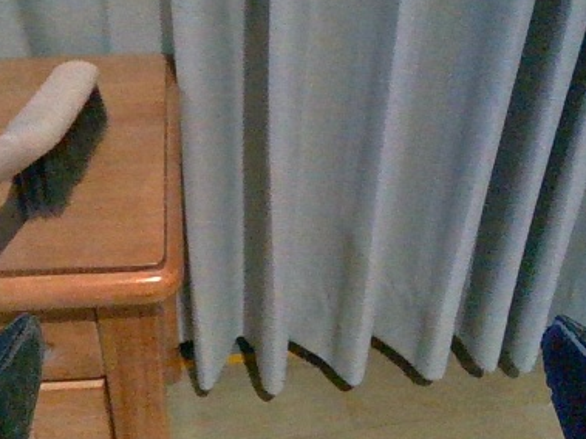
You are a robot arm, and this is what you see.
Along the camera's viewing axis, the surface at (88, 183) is 45 cm out.
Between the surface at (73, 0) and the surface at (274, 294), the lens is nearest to the surface at (73, 0).
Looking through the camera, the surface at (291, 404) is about 102 cm away.
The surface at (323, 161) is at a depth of 81 cm.
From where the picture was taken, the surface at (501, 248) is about 91 cm away.
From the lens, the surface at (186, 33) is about 66 cm away.
